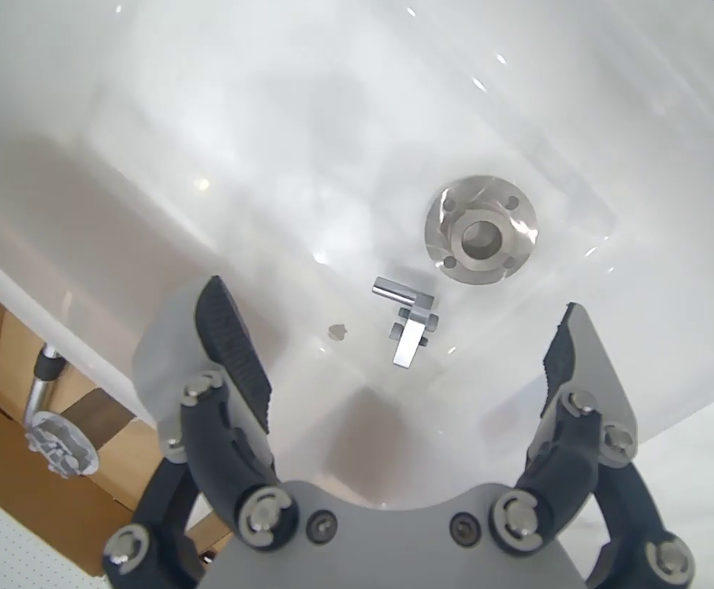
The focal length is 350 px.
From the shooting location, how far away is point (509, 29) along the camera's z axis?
0.453 feet

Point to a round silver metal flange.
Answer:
(478, 240)

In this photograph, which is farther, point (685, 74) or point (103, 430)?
point (103, 430)

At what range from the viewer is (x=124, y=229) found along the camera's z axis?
0.186 metres

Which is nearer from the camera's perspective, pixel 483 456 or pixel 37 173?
pixel 37 173

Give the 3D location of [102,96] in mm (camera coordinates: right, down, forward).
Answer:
(-144, -112, 191)

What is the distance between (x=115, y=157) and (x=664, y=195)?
0.295m

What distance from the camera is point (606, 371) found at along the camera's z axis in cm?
8.9

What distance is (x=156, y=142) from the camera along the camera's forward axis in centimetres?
19.5

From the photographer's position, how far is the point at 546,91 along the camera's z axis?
0.474ft

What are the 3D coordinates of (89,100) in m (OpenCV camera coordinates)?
(-0.154, -0.111, 0.193)

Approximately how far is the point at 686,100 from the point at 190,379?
216 millimetres

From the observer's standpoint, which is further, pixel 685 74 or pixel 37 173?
pixel 37 173

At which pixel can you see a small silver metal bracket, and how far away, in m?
[410, 323], 0.192 m

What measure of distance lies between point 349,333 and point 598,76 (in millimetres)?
180

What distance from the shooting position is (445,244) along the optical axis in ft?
0.571

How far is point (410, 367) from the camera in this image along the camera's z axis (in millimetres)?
217

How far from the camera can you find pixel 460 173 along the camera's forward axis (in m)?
0.167

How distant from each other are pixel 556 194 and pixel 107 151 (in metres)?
0.251
